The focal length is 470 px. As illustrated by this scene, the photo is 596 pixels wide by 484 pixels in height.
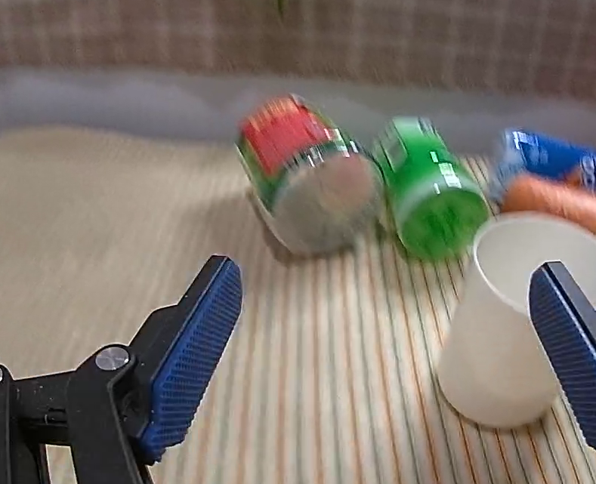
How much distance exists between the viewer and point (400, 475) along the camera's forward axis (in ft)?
0.666

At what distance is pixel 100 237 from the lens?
323 millimetres

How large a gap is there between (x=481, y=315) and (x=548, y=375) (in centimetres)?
4.6

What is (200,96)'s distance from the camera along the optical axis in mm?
451

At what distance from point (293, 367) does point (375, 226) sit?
145 mm

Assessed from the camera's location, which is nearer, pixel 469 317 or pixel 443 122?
pixel 469 317

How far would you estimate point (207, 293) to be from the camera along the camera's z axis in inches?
4.15

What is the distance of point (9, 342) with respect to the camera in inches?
9.50

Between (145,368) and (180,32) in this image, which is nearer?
(145,368)

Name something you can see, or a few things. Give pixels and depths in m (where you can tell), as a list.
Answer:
- striped tablecloth (304, 423): 0.226 m
- white paper cup (520, 325)
- plaid cushion (342, 15): 0.393 m

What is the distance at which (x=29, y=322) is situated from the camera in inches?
10.08

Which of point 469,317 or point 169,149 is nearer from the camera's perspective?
point 469,317

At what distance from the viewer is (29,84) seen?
443 millimetres

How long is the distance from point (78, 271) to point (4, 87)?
308mm

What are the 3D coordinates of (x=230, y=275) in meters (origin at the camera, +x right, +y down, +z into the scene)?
(-0.017, 0.009, 0.116)

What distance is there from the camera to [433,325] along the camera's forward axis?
27.8 centimetres

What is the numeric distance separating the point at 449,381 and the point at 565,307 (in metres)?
0.151

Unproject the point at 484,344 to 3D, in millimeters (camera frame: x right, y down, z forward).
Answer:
(79, 48, 189)
